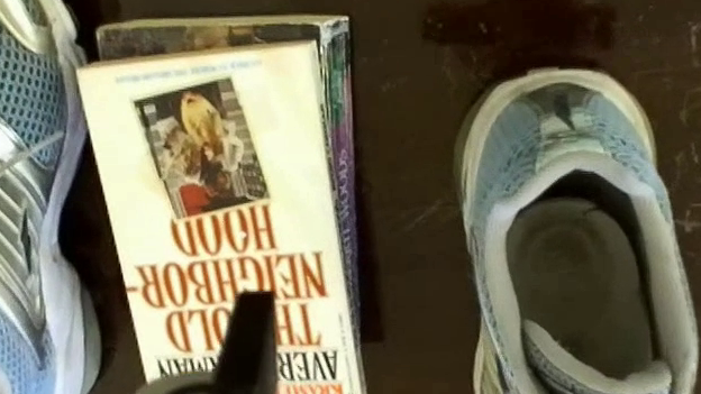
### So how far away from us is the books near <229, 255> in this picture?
15.2 inches

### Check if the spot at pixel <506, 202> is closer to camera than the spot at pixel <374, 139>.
Yes

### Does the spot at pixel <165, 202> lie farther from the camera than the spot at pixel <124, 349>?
No

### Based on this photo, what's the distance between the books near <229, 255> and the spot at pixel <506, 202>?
5.7 inches

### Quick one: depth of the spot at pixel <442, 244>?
16.4 inches

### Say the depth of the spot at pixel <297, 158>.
14.3 inches

